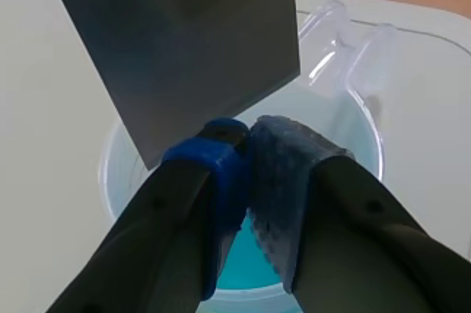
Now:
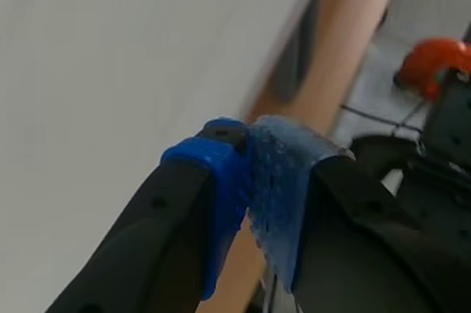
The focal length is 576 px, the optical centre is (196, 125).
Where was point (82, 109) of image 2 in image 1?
out of view
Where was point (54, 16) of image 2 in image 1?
out of view
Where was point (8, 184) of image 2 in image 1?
out of view
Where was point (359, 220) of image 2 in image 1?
on the gripper
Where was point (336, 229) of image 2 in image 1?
on the gripper
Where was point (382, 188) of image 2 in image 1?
on the gripper
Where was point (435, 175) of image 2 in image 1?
out of view
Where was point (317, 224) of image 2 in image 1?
on the gripper
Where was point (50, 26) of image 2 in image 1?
out of view
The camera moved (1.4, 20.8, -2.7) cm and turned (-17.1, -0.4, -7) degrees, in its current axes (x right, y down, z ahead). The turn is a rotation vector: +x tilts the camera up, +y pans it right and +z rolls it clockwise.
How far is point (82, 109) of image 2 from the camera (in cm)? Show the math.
In image 1: out of view, so can't triangulate
Depth by eye ≈ 25.0 cm
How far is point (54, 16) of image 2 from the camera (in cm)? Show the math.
In image 1: out of view, so can't triangulate
Depth by eye ≈ 26.2 cm
